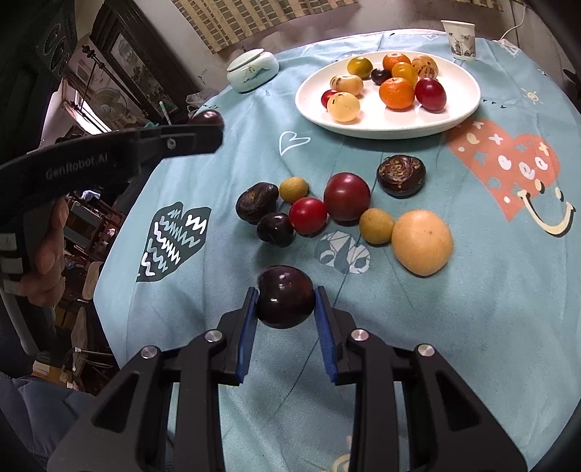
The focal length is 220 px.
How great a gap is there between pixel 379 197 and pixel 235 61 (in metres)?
0.528

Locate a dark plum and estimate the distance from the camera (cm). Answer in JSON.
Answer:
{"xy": [285, 296], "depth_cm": 10.7}

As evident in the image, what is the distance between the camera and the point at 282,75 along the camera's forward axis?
43.3 cm

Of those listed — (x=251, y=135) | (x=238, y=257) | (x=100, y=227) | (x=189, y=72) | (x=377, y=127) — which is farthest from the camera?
(x=100, y=227)

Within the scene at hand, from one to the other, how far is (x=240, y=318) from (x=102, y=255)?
3.436 metres

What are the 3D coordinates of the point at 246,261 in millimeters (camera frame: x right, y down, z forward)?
(-39, 24, 210)

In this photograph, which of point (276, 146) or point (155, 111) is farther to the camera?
point (155, 111)

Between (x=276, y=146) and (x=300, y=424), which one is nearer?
(x=300, y=424)

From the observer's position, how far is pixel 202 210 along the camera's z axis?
0.933 ft

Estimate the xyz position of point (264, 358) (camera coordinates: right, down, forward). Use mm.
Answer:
(-18, 94, 154)

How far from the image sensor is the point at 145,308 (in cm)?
24.7

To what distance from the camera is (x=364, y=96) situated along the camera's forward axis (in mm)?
251

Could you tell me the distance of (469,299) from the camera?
110 millimetres

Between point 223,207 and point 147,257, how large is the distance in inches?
5.42

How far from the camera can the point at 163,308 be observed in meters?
0.232

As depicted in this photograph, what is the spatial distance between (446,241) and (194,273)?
0.779 feet

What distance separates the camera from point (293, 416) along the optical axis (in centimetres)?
12.2

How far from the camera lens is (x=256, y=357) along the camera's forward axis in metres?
0.157
